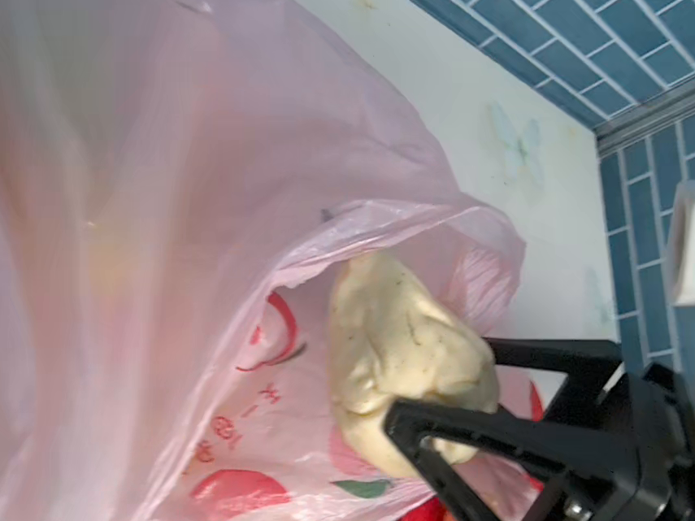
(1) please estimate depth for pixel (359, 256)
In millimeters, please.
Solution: 217
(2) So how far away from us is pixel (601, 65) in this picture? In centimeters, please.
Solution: 78.5
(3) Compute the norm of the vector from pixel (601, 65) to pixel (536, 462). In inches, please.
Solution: 29.0
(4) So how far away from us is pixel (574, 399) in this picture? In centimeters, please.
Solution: 22.5
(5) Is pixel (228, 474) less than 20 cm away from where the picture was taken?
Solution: no
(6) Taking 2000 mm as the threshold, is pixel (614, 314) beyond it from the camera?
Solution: no
